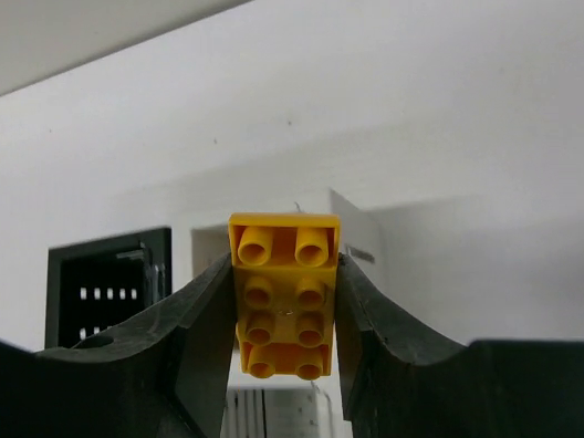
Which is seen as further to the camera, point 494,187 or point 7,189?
point 7,189

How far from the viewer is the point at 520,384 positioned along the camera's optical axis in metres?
0.032

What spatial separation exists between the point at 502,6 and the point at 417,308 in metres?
0.255

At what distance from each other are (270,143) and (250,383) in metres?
0.237

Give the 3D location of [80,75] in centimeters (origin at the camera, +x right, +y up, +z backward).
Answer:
(-26.6, 18.0, -54.3)

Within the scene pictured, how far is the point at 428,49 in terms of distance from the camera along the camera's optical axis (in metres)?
0.363

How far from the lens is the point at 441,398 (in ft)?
0.141

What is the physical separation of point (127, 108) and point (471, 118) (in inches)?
14.53

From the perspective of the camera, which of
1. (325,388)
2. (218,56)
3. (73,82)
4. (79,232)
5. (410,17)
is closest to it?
(325,388)

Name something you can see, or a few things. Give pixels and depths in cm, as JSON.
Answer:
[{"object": "yellow-orange brick", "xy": [284, 317], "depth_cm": 13.9}, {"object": "black container", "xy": [105, 279], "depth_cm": 34.3}, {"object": "bare table", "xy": [514, 279], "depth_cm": 30.7}, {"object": "white container", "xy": [304, 412], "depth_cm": 32.9}]

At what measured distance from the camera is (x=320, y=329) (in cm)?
13.7

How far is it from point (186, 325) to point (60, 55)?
1.829ft

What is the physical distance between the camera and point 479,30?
0.348m

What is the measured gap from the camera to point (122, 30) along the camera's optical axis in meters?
0.490

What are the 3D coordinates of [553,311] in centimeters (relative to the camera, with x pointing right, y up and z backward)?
(18.1, -6.4, -29.4)

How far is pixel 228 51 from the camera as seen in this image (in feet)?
1.481

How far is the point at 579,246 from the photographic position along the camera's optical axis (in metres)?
0.294

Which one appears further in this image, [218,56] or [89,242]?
[218,56]
